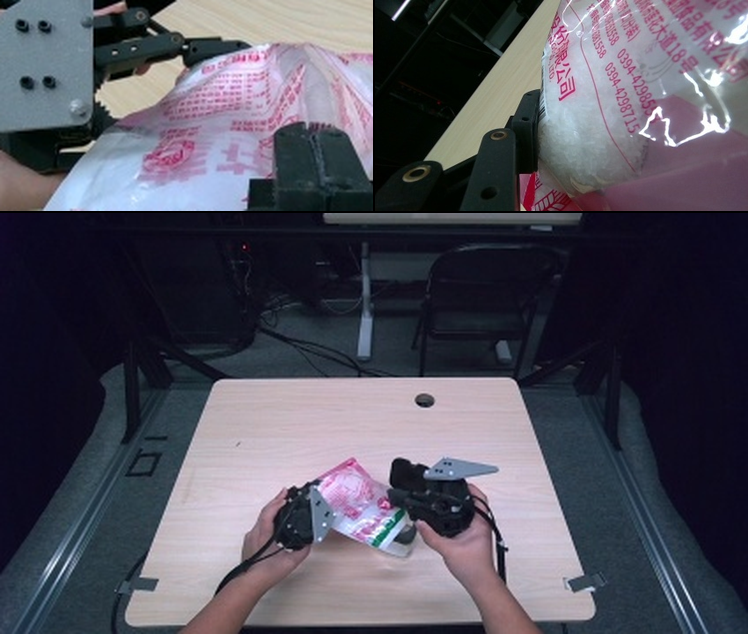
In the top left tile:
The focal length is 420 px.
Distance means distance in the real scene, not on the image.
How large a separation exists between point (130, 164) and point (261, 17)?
34.0cm

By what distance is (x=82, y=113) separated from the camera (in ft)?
0.514

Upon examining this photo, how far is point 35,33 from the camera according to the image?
0.161 meters

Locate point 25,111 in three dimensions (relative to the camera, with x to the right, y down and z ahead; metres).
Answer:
(-0.053, 0.002, 0.154)

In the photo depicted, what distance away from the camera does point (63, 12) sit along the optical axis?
0.166m

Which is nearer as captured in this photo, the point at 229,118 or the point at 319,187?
the point at 319,187

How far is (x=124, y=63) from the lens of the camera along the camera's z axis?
9.11 inches

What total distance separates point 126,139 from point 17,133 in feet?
0.167

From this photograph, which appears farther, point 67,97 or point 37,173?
point 37,173

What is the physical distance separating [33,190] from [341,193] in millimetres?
190

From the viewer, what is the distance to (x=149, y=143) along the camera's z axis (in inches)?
7.08

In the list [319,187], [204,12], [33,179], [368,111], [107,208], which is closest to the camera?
[319,187]

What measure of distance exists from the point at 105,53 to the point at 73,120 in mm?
73

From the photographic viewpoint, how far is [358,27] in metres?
0.391

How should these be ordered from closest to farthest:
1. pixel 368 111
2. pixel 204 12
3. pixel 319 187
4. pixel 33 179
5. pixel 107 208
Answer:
pixel 319 187 → pixel 107 208 → pixel 368 111 → pixel 33 179 → pixel 204 12

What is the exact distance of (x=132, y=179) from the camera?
0.532 ft

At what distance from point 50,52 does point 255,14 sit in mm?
353

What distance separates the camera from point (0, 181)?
0.757 feet

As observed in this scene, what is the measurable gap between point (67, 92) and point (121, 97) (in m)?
0.300

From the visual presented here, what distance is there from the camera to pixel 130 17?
9.19 inches

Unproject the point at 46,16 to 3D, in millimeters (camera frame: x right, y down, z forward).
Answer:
(-49, -32, 163)

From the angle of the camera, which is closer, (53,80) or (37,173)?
(53,80)

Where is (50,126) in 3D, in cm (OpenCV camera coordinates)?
(-4.6, 0.8, 15.6)
